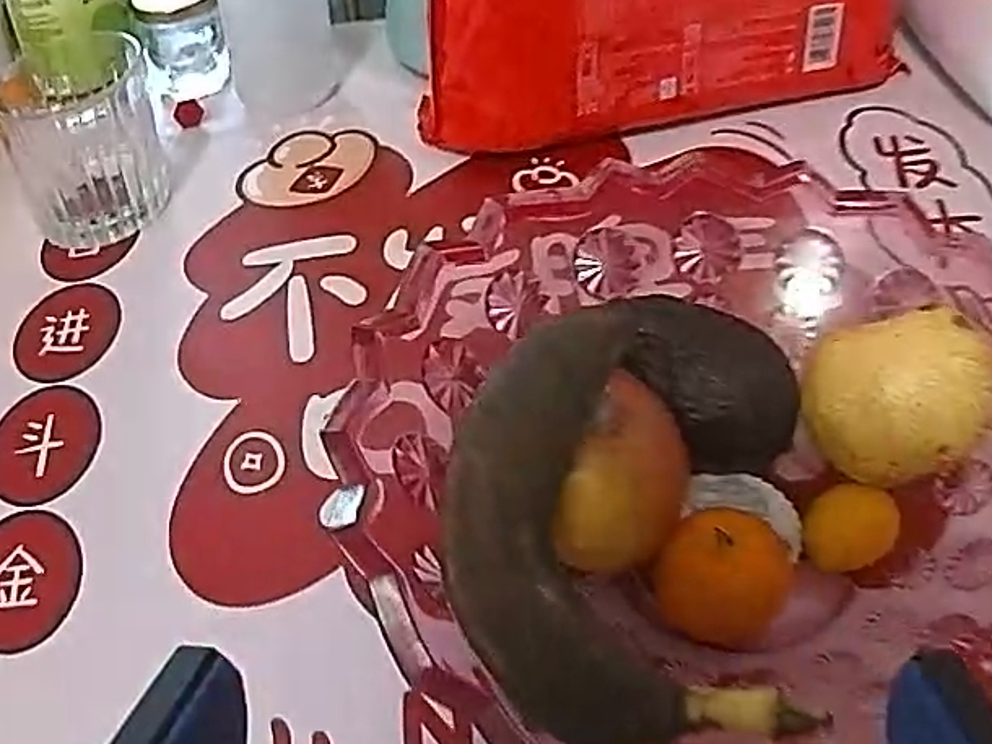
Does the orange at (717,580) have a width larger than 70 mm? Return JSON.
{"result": false}
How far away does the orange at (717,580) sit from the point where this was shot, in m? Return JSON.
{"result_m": 0.313}
